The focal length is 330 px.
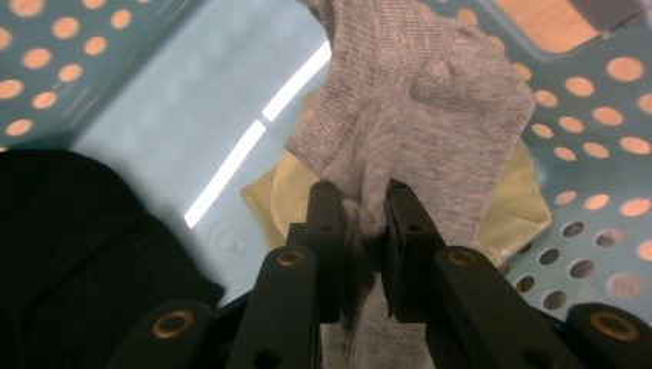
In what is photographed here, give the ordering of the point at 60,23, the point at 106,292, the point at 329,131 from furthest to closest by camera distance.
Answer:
1. the point at 106,292
2. the point at 60,23
3. the point at 329,131

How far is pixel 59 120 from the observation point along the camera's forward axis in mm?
145

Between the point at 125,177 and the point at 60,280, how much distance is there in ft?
0.163

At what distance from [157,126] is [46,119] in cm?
4.2

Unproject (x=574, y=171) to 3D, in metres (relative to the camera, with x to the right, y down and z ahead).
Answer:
(0.113, -0.006, 0.151)

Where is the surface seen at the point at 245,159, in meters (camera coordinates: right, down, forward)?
(-0.039, -0.012, 0.160)

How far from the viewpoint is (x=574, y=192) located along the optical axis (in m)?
0.148

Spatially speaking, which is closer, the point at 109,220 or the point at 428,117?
the point at 428,117

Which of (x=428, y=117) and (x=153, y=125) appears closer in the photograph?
(x=428, y=117)

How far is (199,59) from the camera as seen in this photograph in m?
0.157

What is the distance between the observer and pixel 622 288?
0.104m

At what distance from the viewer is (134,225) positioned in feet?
0.459

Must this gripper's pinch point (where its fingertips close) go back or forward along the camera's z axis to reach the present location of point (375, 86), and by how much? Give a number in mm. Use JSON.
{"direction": "back", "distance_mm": 23}

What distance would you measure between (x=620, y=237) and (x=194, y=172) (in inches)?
6.81

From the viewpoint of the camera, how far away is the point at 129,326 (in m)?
0.145

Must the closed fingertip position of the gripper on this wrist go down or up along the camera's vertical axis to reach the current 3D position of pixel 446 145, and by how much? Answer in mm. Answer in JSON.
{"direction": "up", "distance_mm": 19}

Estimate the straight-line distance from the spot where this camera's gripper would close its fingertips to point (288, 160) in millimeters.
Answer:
51

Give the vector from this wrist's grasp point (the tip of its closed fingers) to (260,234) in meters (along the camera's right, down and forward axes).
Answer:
(-0.041, 0.017, 0.049)

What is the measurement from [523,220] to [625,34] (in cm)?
7.1

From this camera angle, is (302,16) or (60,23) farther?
(302,16)

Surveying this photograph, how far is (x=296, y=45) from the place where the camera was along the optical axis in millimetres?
160

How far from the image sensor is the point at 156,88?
15.6 cm

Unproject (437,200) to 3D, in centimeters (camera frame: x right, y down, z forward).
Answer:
(3.4, 0.5, 10.2)

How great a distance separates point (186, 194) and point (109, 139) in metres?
0.044

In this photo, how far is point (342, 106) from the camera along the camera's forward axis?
0.092 m

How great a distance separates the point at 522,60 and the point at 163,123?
0.155m

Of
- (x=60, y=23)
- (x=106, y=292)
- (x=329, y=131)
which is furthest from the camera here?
(x=106, y=292)
